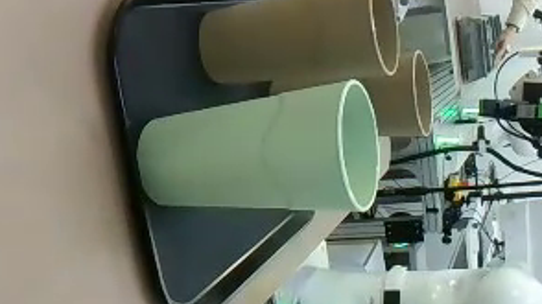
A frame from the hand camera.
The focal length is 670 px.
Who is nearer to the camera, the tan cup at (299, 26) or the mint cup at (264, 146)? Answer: The mint cup is closest.
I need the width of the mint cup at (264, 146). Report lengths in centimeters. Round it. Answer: About 7 centimeters.
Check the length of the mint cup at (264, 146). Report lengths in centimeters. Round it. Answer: I'd say 17 centimeters.
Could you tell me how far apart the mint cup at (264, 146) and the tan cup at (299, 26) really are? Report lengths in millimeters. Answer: Best guess: 138 millimeters.
